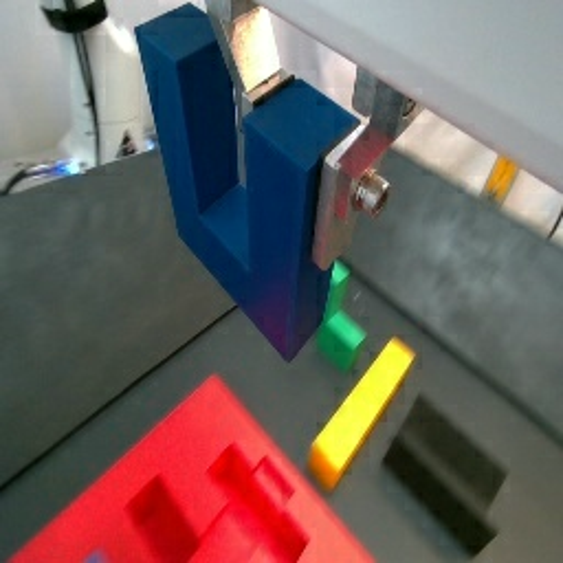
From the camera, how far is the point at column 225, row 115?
That's 17.0 centimeters.
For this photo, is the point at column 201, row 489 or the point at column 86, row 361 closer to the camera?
It's the point at column 201, row 489.
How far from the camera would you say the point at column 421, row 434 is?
Roughly 45.5 centimeters.
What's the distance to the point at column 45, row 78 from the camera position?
That's 68.3 centimeters.
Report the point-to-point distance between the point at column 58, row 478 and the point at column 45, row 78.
Around 61.1 centimeters.
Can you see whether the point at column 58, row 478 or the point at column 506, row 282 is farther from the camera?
The point at column 506, row 282 is the farther one.
